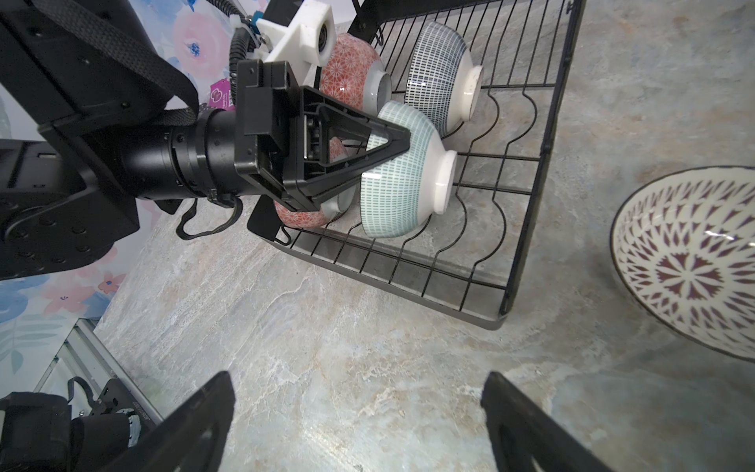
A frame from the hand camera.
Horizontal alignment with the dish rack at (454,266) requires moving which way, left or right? Right.
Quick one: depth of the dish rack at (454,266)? 0.280 m.
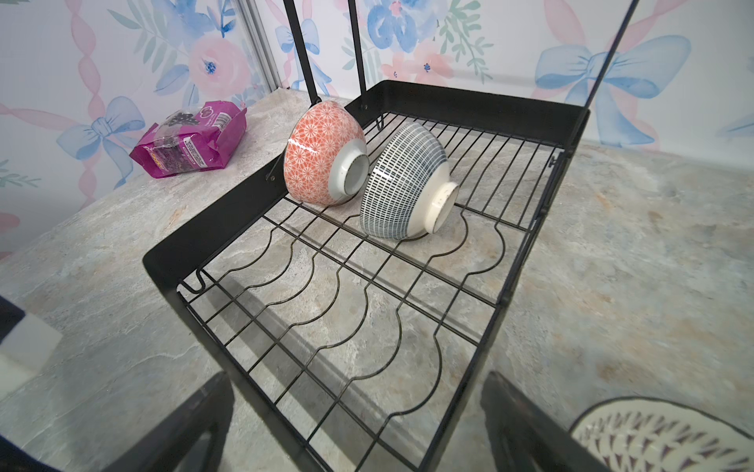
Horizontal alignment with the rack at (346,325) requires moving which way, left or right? Left.
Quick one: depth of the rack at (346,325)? 0.252 m.
